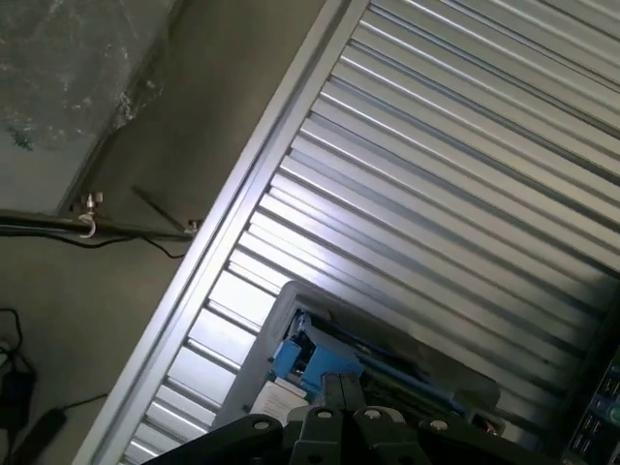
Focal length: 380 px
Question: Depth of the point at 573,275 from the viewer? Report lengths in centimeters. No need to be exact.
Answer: Approx. 34 centimeters

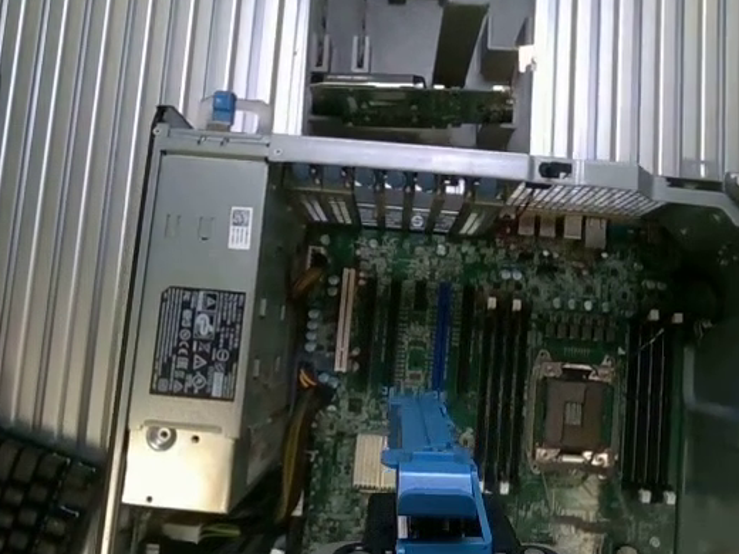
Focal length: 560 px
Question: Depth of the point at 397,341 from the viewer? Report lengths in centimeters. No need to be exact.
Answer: Approx. 47 centimeters

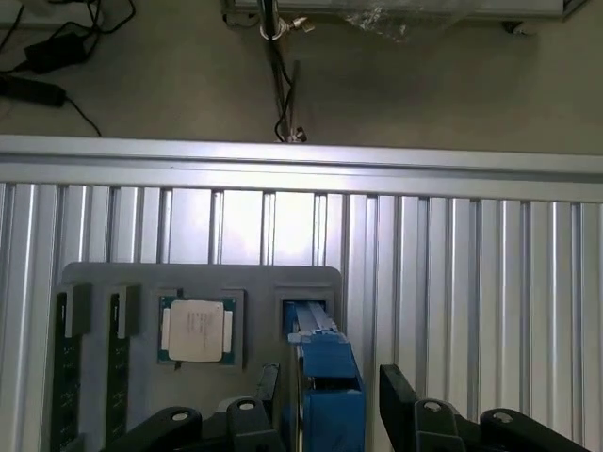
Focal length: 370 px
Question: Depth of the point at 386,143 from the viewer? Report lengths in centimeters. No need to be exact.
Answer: Approx. 113 centimeters

